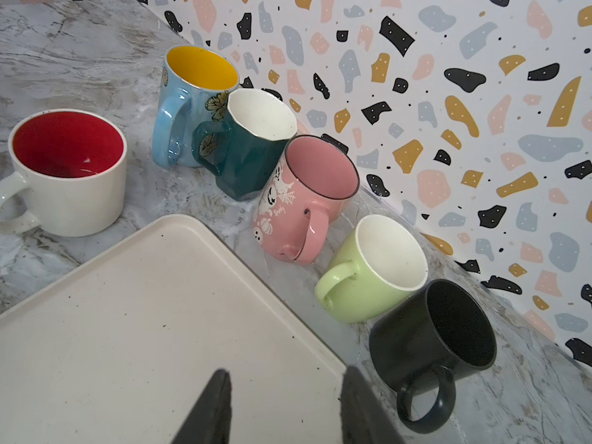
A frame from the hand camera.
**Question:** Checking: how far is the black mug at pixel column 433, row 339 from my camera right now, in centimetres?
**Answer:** 28.8 cm

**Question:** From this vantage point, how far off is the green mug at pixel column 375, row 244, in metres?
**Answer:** 0.355 m

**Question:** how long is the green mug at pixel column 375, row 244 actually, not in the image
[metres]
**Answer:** 0.119 m

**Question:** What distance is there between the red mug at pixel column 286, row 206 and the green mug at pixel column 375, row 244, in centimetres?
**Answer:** 10.9 cm

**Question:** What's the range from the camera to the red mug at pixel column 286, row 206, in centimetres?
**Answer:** 32.9 cm

